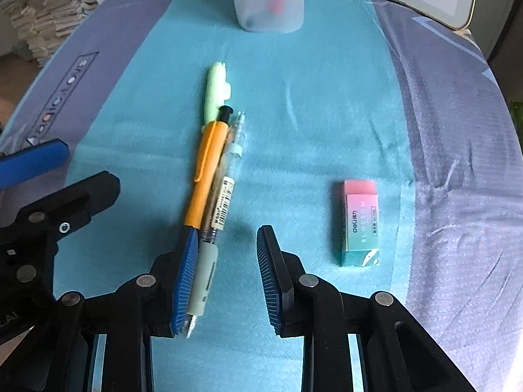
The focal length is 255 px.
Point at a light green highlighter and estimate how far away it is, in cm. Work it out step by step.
Position in the image: (216, 89)
Opposite edges: (205, 93), (230, 95)
Size in pixels = √((230 − 205)² + (95 − 93)²) = 25 px
Physical size ≈ 1.8 cm
Depth = focal length × physical size / size in pixels = 255 × 1.8 / 25 = 18.4 cm
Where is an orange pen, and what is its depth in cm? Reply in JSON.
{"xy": [207, 169], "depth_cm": 14.7}
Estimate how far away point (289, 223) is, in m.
0.135
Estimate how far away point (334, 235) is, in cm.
12.7
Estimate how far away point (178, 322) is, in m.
0.071
